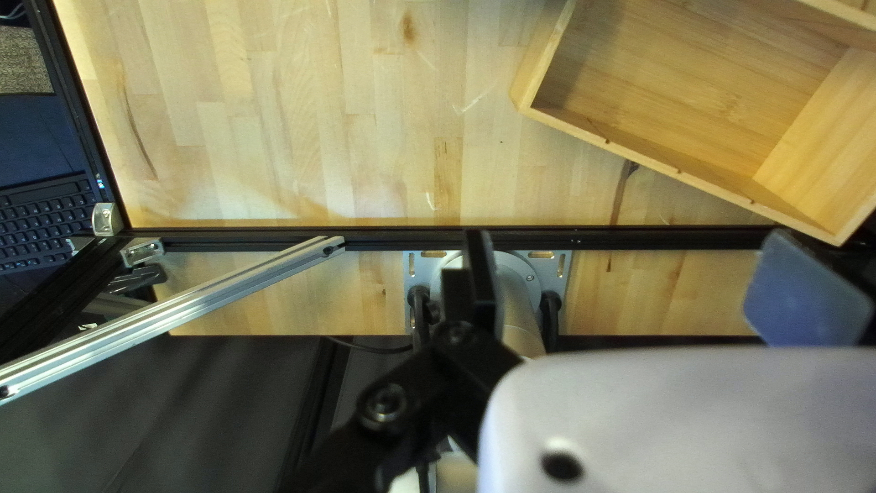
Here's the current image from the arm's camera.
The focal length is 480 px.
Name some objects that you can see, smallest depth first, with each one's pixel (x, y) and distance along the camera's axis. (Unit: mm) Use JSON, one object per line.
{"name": "silver aluminum bar", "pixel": [20, 376], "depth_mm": 324}
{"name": "wooden box", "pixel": [767, 108], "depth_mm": 445}
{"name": "black keyboard", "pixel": [37, 219], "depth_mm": 718}

